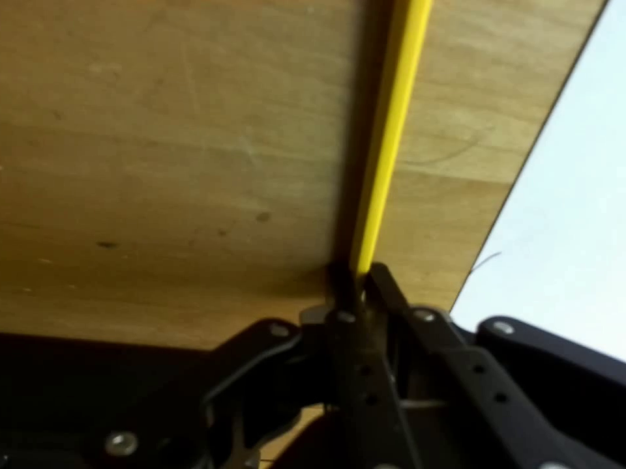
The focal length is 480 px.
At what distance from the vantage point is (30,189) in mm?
134

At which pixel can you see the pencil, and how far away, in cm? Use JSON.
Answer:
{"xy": [389, 131], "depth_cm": 12.1}

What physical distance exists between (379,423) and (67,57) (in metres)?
0.10

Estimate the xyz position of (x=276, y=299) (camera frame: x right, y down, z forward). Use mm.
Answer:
(-14, 25, 186)

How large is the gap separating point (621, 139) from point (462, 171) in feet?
0.13

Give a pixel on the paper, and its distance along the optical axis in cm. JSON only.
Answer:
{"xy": [606, 196], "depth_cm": 15.2}

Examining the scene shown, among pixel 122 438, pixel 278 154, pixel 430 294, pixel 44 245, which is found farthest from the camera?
pixel 430 294

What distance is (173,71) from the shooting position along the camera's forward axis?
0.356 feet

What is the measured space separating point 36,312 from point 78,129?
0.10 meters

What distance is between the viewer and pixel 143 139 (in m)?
0.12

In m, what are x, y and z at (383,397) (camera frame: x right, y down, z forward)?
(0.013, 0.030, 0.090)

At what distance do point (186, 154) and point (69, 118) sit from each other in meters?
0.03

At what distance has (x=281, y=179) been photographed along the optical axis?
137 millimetres

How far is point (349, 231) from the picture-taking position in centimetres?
15.7

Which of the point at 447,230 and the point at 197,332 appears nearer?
the point at 447,230

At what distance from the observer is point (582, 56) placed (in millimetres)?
114

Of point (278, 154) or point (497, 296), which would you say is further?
point (497, 296)

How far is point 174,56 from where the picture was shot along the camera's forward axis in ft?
0.35

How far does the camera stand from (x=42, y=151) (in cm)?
12.4

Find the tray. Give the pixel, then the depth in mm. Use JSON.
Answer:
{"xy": [18, 383], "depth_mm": 177}
